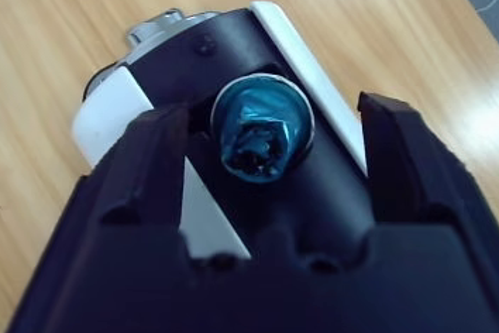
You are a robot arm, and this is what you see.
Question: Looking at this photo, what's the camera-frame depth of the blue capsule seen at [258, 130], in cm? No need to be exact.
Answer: 13

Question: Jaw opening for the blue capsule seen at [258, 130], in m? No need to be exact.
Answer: 0.03

